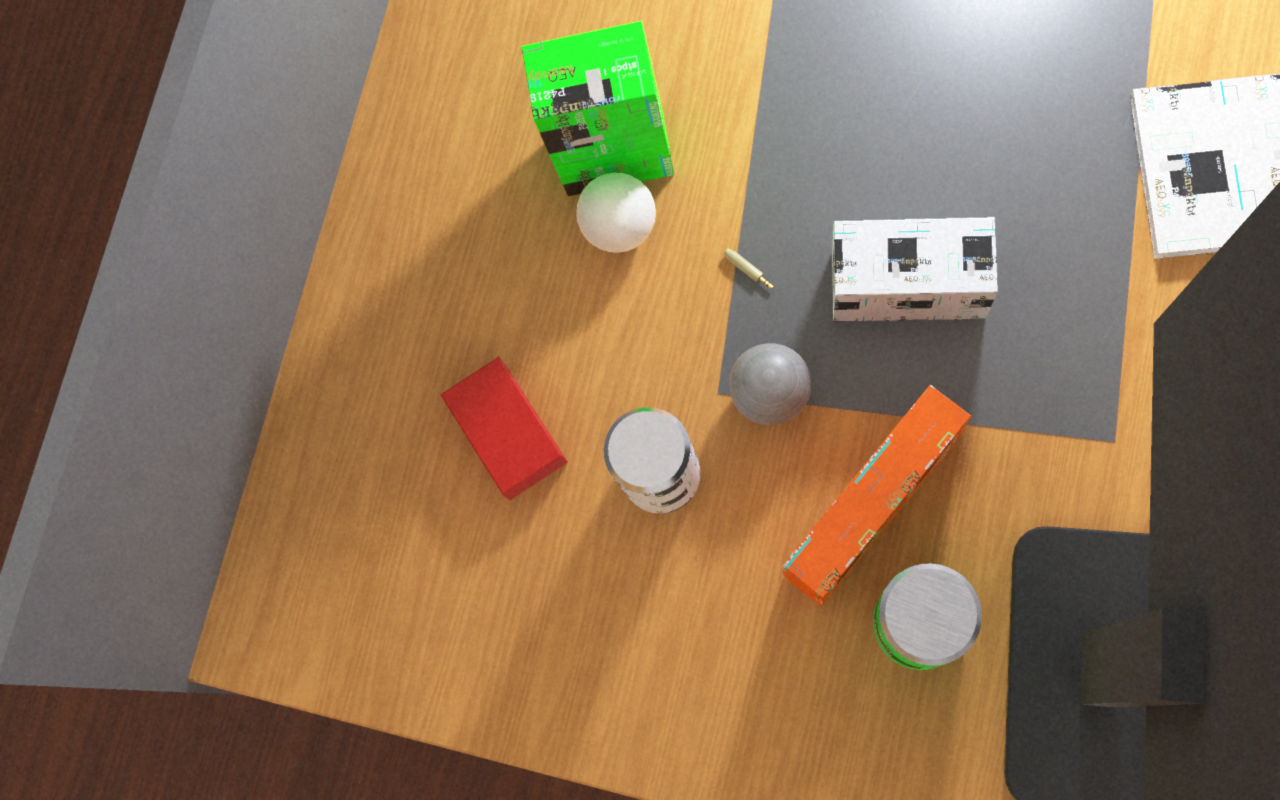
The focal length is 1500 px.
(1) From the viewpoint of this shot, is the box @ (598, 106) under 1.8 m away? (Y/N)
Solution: Y
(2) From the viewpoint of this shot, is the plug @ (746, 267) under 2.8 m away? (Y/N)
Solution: Y
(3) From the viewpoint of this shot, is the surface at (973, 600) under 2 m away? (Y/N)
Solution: Y
